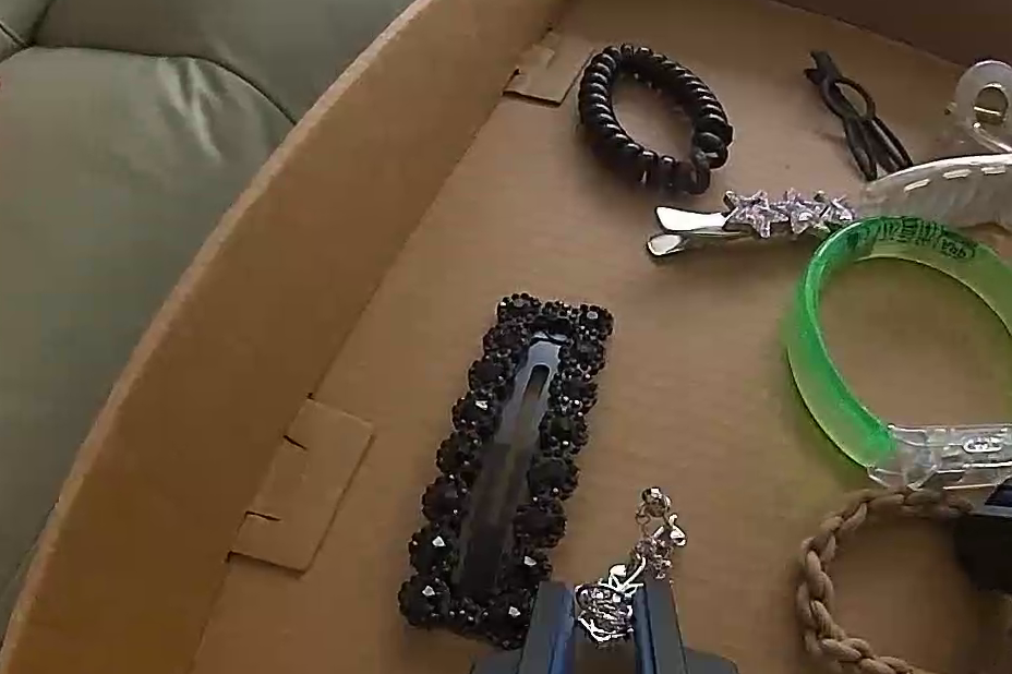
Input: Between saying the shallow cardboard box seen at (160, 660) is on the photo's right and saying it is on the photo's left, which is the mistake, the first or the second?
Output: the first
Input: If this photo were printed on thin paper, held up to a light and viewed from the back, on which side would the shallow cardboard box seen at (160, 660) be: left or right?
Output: right
